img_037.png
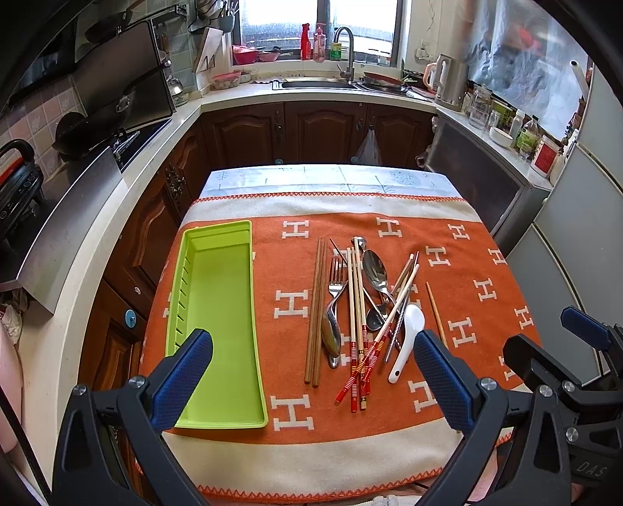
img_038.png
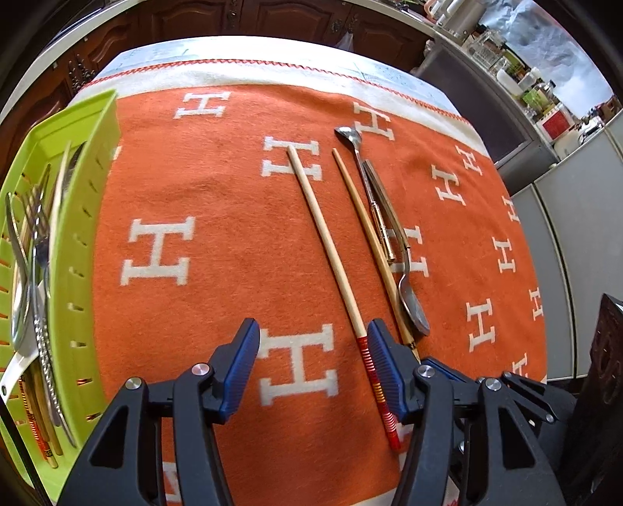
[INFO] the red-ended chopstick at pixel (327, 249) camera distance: 156 millimetres.
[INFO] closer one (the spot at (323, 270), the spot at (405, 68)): The spot at (323, 270).
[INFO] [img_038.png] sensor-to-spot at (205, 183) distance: 149 millimetres.
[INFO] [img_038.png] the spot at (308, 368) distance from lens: 131 millimetres.
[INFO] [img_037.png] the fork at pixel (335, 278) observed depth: 364 millimetres.
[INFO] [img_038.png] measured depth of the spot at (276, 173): 167 millimetres.
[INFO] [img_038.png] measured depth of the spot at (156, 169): 142 millimetres.
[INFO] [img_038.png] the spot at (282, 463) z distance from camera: 107 millimetres.
